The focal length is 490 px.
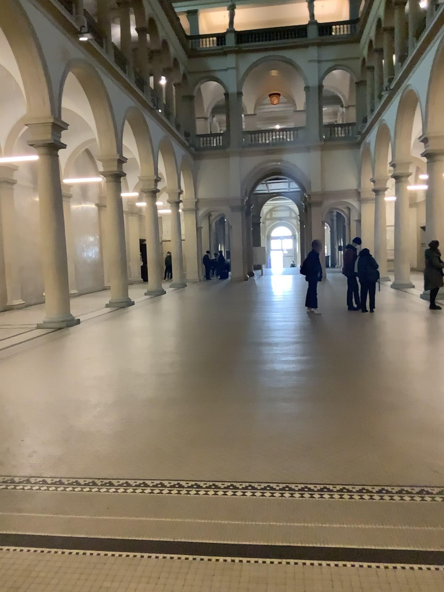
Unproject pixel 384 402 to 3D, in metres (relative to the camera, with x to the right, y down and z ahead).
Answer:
(1.59, 1.10, 4.78)

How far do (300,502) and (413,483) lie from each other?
80cm

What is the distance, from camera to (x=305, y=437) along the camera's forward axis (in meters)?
4.07

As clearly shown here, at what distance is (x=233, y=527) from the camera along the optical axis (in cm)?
279

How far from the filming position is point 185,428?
438cm

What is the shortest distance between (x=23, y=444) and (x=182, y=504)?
1754mm

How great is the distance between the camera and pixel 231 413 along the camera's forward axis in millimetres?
4684

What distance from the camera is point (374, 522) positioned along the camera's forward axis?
2.79m

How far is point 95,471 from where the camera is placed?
356 centimetres

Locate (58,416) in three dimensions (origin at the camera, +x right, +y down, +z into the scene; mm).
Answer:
(-1567, 1217, 4703)

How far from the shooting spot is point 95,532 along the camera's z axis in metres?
2.82

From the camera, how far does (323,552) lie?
253cm

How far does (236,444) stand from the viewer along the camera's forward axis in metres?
3.99

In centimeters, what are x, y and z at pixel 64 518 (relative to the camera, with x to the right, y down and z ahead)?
(-95, 138, 296)

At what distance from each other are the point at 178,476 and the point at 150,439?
75 centimetres
